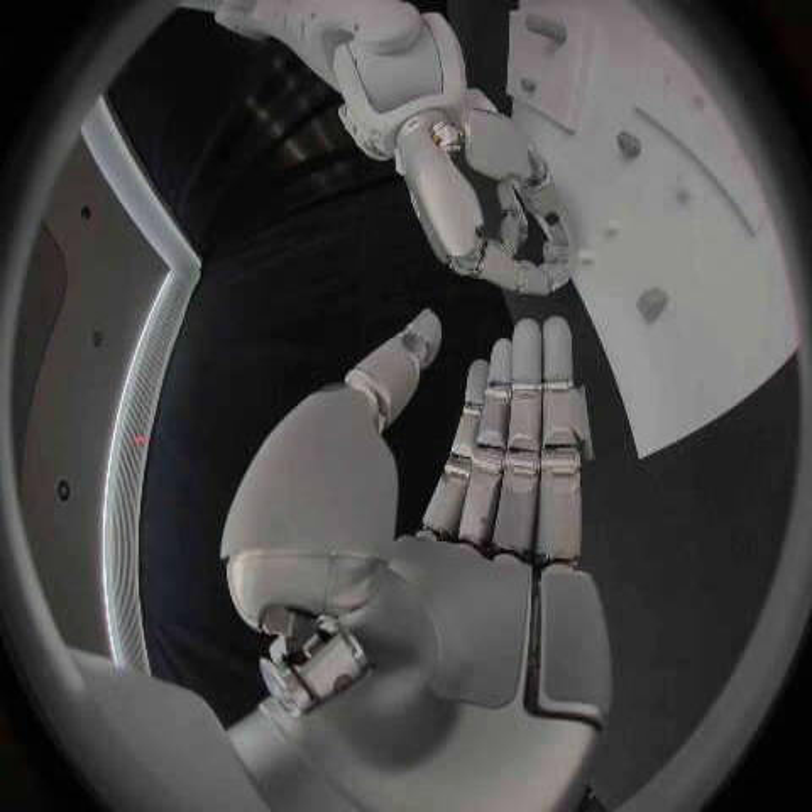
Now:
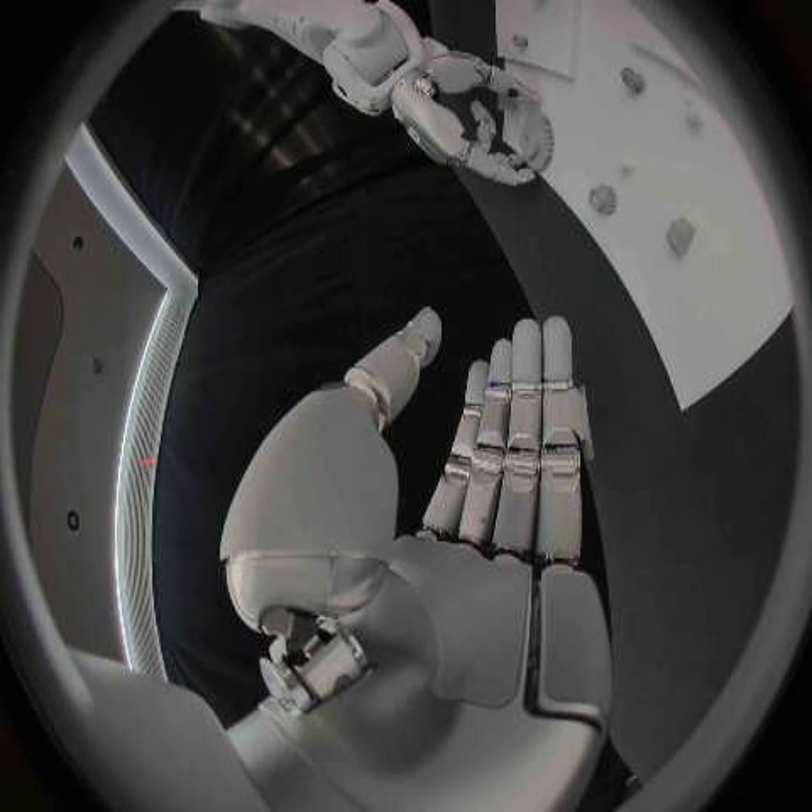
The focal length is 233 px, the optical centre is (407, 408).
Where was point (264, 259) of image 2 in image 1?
[269, 251]
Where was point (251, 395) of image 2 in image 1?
[248, 384]
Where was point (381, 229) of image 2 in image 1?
[385, 234]
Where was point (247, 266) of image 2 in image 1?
[252, 256]
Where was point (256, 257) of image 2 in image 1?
[261, 248]
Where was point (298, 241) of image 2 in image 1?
[303, 236]
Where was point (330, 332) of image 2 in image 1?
[329, 332]
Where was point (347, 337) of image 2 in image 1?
[345, 339]
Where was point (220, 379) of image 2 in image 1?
[219, 366]
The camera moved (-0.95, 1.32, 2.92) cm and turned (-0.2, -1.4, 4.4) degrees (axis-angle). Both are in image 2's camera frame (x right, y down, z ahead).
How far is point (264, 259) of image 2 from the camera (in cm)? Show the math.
Match in image 1: (269, 251)
Lens distortion: too large to triangulate
Depth ≈ 117.2 cm
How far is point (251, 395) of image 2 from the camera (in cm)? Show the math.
Match in image 1: (248, 384)
Lens distortion: too large to triangulate
Depth ≈ 87.7 cm
